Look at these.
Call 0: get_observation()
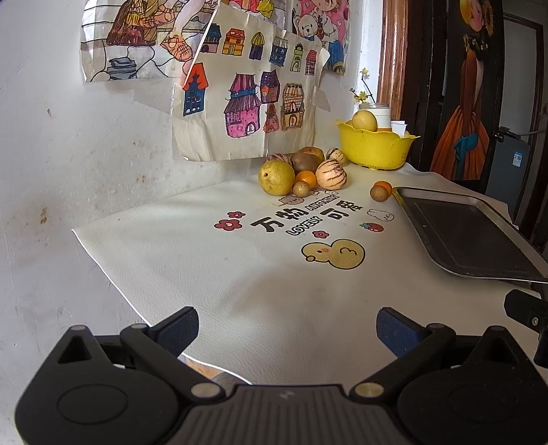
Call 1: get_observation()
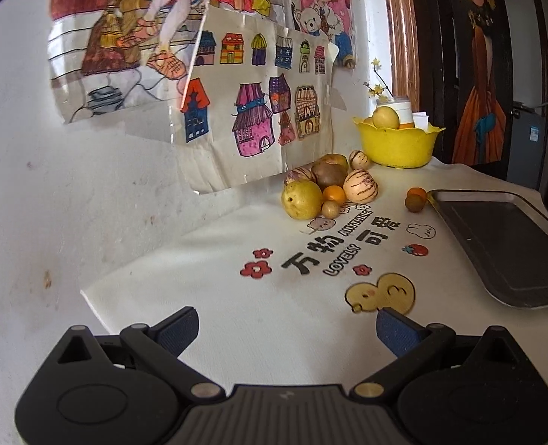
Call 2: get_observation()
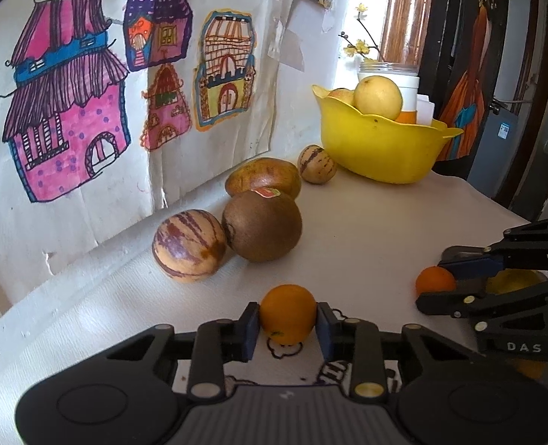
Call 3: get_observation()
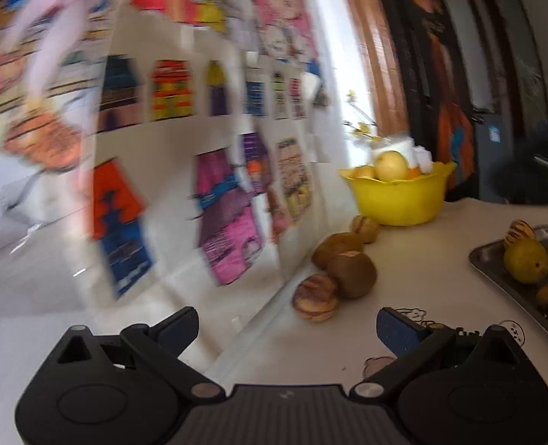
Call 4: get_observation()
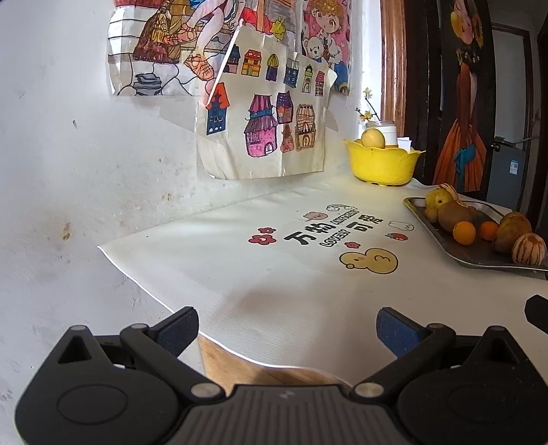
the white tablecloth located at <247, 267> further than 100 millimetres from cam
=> Yes.
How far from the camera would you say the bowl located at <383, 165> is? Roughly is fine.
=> 627 millimetres.
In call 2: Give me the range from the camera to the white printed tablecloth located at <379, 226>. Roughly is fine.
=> 274 millimetres.
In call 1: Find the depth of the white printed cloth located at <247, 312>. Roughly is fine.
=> 225 millimetres.
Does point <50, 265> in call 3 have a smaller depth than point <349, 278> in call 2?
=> Yes.
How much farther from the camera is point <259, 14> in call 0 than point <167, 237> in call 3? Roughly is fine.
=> 208 millimetres.
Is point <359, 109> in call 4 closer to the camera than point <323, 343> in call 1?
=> No.
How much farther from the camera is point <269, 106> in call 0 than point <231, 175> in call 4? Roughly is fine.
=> 75 millimetres.
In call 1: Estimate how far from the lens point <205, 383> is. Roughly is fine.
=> 59 millimetres.
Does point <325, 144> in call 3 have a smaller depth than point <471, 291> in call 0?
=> No.
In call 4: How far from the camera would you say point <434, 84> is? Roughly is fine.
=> 848 millimetres.
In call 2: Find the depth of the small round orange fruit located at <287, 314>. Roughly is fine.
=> 131 millimetres.
